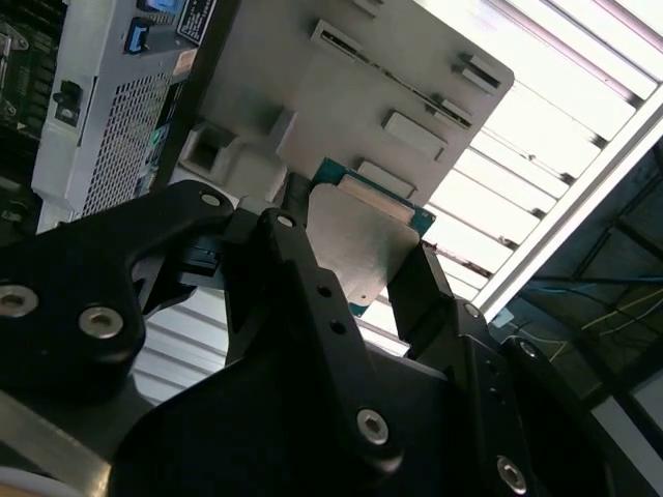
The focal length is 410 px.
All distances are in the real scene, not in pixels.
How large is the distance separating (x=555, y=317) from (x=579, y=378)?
0.37m

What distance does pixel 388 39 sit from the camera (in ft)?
1.04

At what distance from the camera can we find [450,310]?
0.388ft

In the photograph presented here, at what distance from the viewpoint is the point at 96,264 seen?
7.1 cm

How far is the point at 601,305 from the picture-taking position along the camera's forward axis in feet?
4.70

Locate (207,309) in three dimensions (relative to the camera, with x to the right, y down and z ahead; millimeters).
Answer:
(-135, 69, 453)

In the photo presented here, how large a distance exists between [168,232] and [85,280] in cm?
2.3

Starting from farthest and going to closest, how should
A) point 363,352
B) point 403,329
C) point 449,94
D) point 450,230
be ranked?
1. point 450,230
2. point 449,94
3. point 403,329
4. point 363,352

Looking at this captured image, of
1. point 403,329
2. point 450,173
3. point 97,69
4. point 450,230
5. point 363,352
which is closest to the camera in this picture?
point 363,352

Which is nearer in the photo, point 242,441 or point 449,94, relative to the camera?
point 242,441

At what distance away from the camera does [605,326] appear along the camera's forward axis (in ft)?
4.86

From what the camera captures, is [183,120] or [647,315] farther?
[647,315]

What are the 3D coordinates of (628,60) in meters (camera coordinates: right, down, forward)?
(0.243, -0.152, 0.330)

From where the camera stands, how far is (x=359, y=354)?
0.241 ft

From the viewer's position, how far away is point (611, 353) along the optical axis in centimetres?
155.3

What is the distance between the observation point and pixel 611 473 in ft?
0.26

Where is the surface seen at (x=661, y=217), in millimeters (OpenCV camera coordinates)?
(1030, -89, 1259)

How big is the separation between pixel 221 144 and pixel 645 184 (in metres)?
1.35

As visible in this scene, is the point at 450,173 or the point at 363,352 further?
the point at 450,173

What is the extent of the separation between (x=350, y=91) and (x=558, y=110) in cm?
18.1

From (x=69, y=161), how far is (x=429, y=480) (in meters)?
0.21

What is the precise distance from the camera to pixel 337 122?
34.8 cm

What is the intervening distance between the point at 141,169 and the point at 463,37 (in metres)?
0.27
